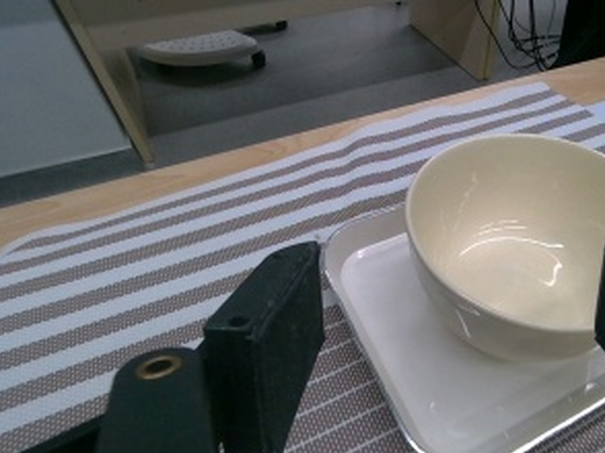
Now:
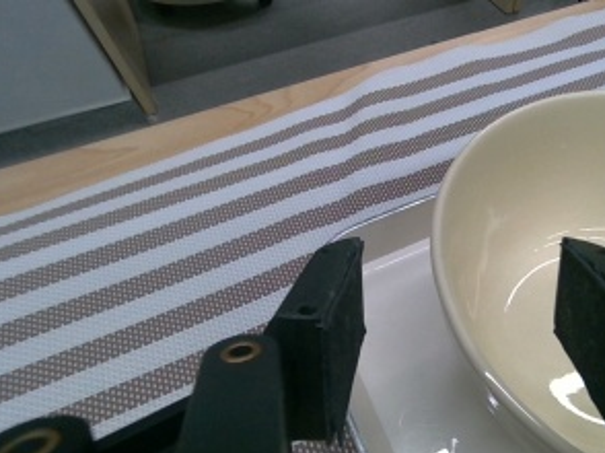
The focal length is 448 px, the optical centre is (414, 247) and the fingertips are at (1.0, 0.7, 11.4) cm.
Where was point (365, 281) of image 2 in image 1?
[352, 267]
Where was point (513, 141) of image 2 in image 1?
[455, 162]
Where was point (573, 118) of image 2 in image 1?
[492, 149]
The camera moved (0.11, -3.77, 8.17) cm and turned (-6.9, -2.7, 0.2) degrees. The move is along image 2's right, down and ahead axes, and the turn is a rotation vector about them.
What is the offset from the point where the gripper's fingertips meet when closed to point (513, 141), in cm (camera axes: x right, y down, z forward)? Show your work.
Match in image 1: (455, 162)
Lens distortion: small
With the camera's turn undone = (455, 162) rotated by (6.9, 2.7, -0.2) degrees = (478, 104)
Shift in y = 104 - 141 = -37 px
Pixels from centre = 104 - 247 = -143 px
Depth = (focal length · move down - pixels from centre · move ahead) / shift = (448 · (-3.77) - (-143) · 8.17) / (-37) = (-1688.96 - (-1168.31)) / (-37) = -520.65 / (-37) = 14.1 cm
Right of the camera = (x - centre x) · depth / focal length = (513 - 414) · 14.1 / 448 = 3.1 cm
Down from the camera = (y - centre y) · depth / focal length = (141 - 247) · 14.1 / 448 = -3.3 cm
From the fingertips = (right, down, depth) - fingertips = (3.1, -3.3, 14.1) - (1.0, 0.7, 11.4) = (2.1, -4.0, 2.7) cm
Between the fingers? no
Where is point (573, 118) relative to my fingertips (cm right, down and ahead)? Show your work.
Match in image 1: (492, 149)
Lens distortion: small
With the camera's turn undone = (492, 149) rotated by (6.9, 2.7, -0.2) degrees = (517, 89)
Shift in x = 517 - 573 = -56 px
Pixels from centre = 517 - 414 = 103 px
Depth = (focal length · move right - pixels from centre · move ahead) / shift = (448 · 0.11 - 103 · 8.17) / (-56) = (49.28 - 841.51) / (-56) = -792.23 / (-56) = 14.1 cm
Right of the camera = (x - centre x) · depth / focal length = (573 - 414) · 14.1 / 448 = 5.0 cm
Down from the camera = (y - centre y) · depth / focal length = (118 - 247) · 14.1 / 448 = -4.1 cm
From the fingertips = (right, down, depth) - fingertips = (5.0, -4.1, 14.1) - (1.0, 0.7, 11.4) = (4.0, -4.8, 2.7) cm
Between the fingers? no
